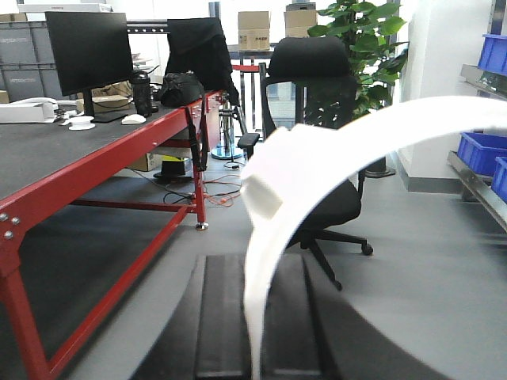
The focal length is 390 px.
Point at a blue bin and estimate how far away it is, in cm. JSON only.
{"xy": [493, 55], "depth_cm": 184.0}
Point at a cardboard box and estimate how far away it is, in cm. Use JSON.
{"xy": [252, 23], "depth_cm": 299.6}
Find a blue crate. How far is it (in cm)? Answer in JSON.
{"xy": [479, 150], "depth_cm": 203.2}
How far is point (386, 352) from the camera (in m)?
0.068
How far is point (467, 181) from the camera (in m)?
2.107
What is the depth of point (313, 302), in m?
0.085
